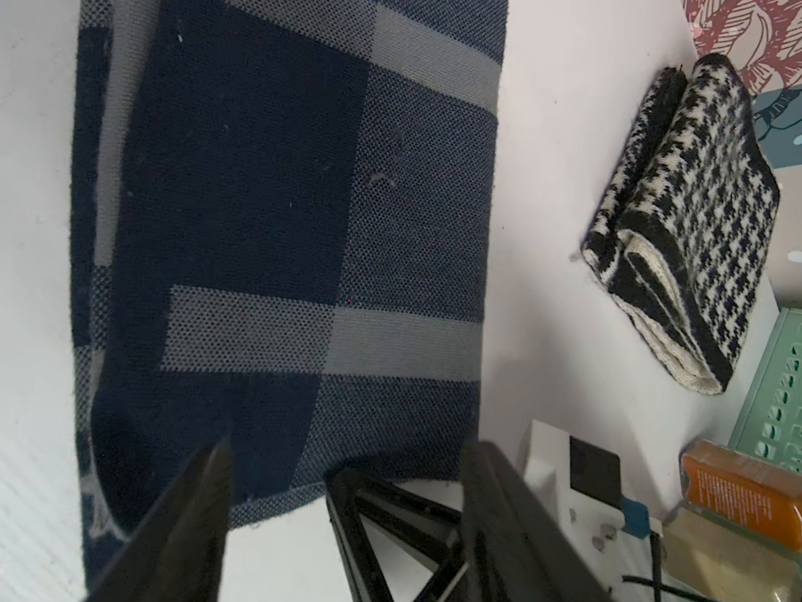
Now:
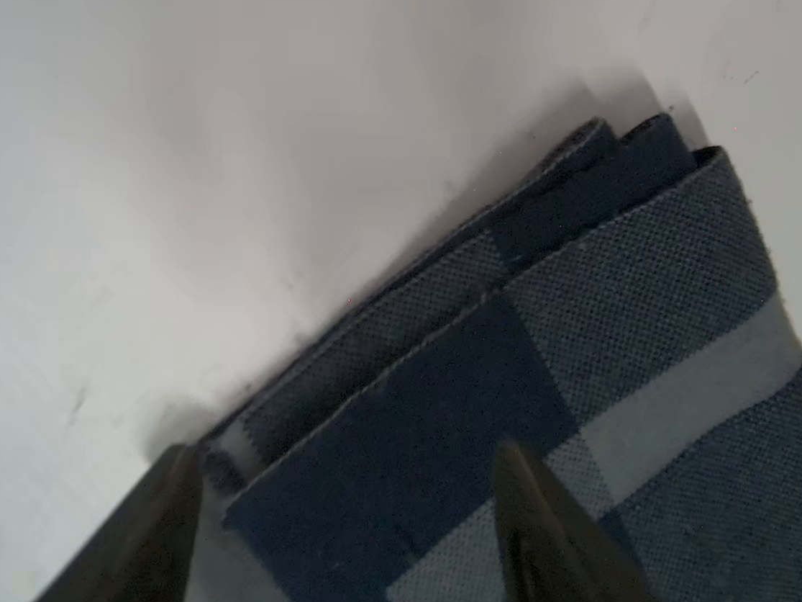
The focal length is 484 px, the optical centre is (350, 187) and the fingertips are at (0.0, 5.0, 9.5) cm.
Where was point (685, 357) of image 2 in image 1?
[445, 33]
